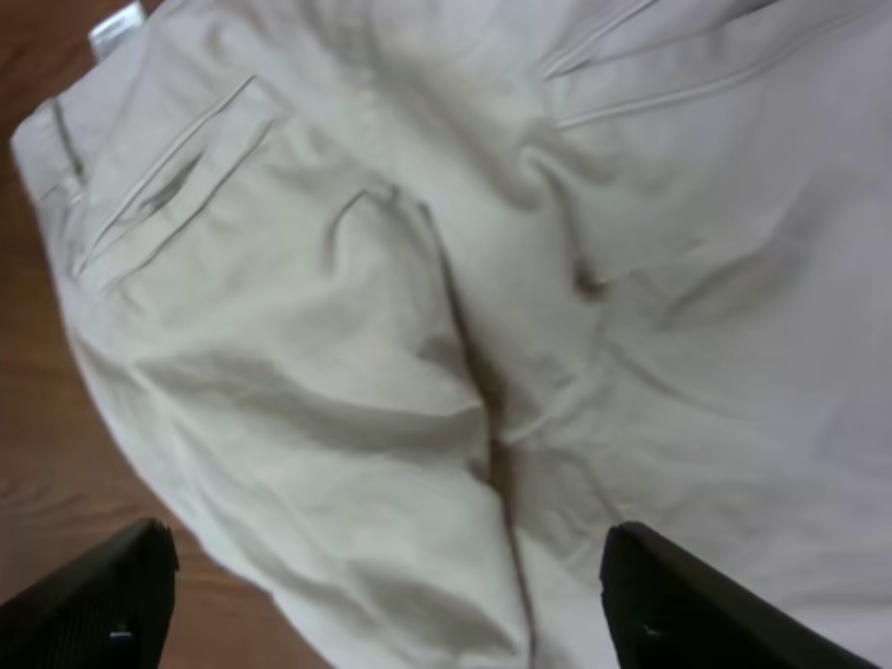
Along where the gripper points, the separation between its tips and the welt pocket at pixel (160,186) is 259mm.
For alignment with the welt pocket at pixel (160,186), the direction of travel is left.
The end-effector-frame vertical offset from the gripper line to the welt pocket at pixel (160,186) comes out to 7mm up.
